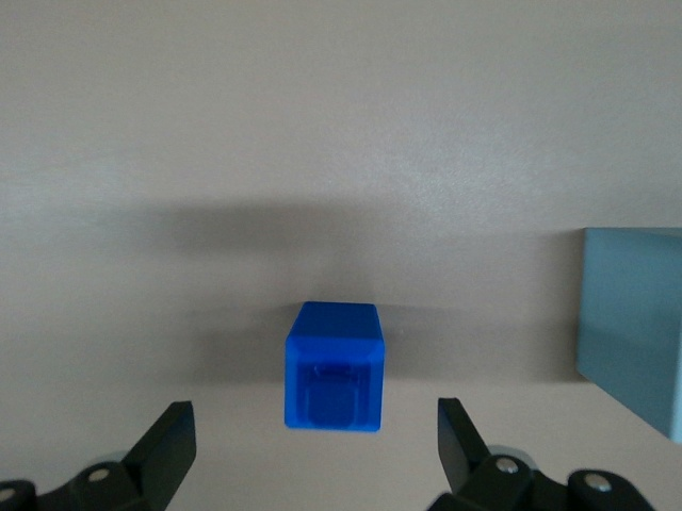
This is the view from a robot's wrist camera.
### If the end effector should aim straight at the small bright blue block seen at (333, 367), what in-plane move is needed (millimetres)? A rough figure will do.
4 mm right / 2 mm up

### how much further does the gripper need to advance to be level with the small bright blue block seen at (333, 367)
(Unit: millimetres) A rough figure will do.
24 mm

